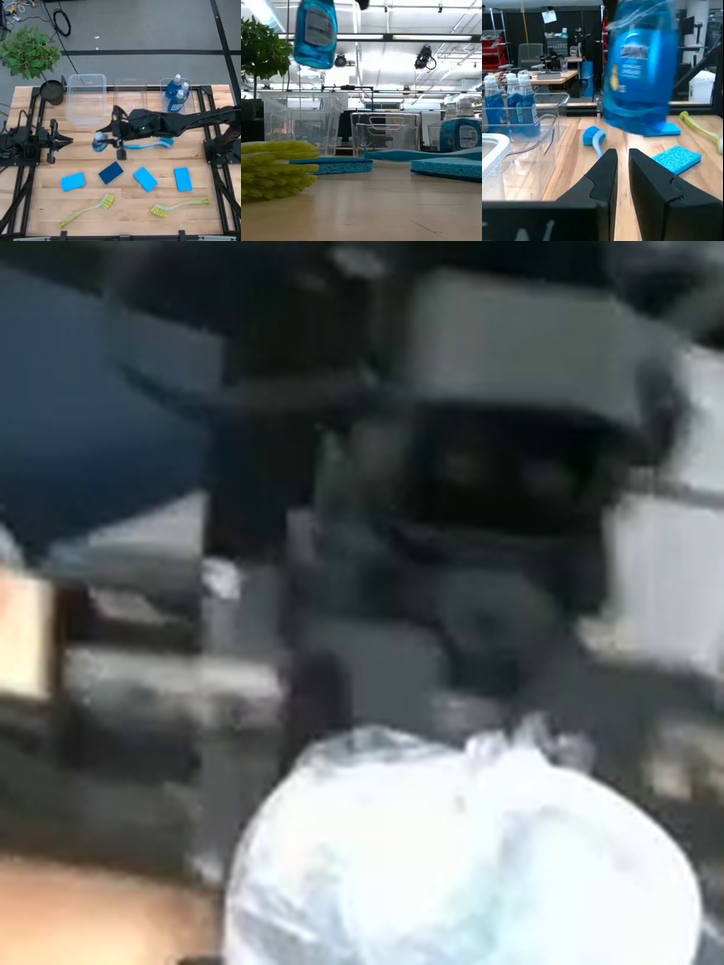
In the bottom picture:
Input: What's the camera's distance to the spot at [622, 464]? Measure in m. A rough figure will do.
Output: 0.32 meters
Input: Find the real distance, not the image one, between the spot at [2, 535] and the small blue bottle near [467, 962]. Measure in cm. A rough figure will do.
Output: 134 centimeters
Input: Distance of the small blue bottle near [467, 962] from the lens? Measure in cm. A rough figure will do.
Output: 8 centimeters
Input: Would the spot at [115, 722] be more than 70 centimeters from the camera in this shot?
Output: No
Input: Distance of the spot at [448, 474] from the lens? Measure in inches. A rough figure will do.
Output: 13 inches
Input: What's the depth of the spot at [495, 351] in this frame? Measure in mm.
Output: 309 millimeters
